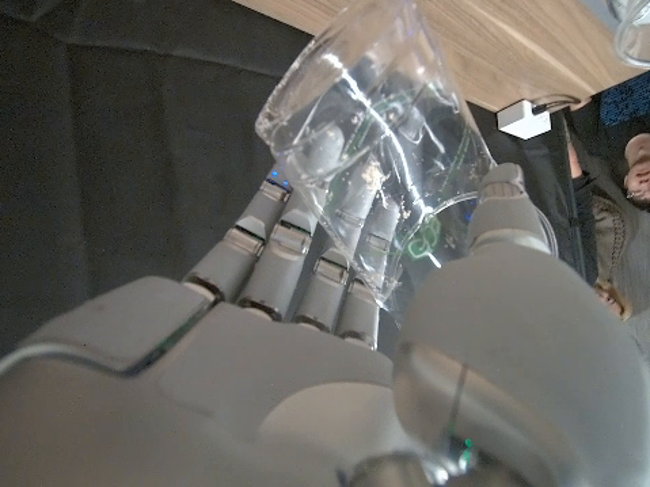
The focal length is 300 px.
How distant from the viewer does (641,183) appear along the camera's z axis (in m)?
1.231

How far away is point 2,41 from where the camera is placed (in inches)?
14.07

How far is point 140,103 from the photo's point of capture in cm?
40.6

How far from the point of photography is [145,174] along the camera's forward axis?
0.400 meters

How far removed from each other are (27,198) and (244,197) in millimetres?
229

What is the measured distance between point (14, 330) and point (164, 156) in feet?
0.770

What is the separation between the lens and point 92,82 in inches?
15.30

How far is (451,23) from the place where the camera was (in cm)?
51.9

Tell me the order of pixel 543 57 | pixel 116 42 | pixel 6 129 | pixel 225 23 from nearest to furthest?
pixel 6 129, pixel 116 42, pixel 225 23, pixel 543 57

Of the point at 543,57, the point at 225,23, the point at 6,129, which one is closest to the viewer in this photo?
the point at 6,129

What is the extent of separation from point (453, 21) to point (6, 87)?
618mm

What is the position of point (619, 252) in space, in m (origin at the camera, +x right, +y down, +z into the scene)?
(1.610, 0.048, 1.538)

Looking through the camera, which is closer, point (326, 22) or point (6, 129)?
point (6, 129)

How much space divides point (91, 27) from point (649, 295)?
2.265 m

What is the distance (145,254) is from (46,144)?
5.80 inches

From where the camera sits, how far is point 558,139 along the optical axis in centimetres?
96.8

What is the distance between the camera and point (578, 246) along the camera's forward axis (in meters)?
0.952

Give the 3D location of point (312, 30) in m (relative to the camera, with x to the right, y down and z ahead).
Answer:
(-0.018, -0.333, 0.525)

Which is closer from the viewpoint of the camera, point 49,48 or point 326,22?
point 49,48

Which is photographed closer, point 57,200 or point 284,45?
point 57,200

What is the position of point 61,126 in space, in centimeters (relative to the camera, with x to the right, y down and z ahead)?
(-29.9, -12.3, 37.0)

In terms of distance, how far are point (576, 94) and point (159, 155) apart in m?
0.988

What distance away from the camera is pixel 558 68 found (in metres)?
0.656
